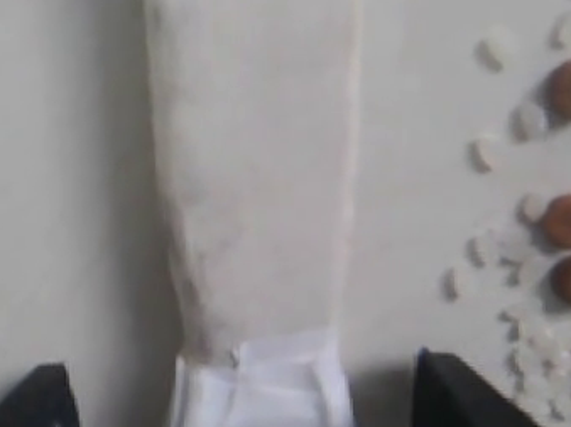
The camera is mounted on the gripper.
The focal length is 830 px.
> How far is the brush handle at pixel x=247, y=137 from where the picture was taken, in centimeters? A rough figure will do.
10
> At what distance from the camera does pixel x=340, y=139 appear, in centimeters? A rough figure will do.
10
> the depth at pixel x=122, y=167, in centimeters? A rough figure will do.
11
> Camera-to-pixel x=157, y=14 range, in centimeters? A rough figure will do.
10
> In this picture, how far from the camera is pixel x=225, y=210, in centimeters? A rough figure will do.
10
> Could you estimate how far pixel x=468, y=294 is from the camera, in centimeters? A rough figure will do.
12
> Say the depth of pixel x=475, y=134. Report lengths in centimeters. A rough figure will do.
11
